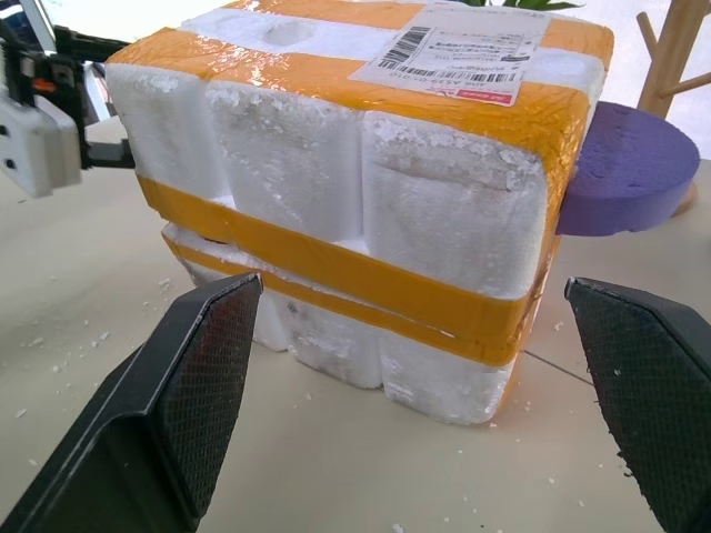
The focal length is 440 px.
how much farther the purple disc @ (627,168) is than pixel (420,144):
4.3 centimeters
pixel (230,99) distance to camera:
18.2 centimeters
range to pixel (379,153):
15.7 centimeters
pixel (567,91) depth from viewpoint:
14.9 centimeters
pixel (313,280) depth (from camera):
24.1 centimeters
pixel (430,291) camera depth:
19.6 centimeters
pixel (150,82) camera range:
20.4 centimeters
